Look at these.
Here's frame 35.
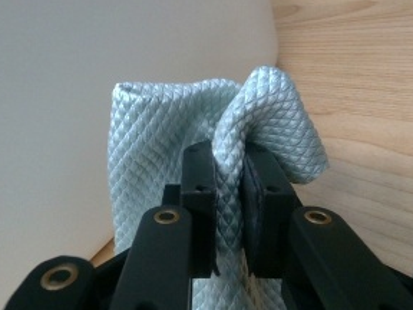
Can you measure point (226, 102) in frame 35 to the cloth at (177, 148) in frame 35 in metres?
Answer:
0.022 meters
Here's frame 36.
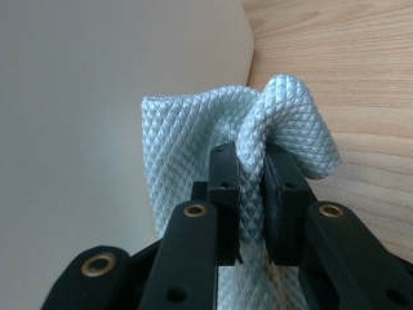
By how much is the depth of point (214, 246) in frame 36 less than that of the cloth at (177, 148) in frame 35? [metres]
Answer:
0.039 meters
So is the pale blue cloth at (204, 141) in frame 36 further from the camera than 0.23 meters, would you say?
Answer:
no
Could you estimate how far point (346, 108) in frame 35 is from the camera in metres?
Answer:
0.177 meters
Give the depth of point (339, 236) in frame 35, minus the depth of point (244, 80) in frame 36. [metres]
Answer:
-0.154 meters
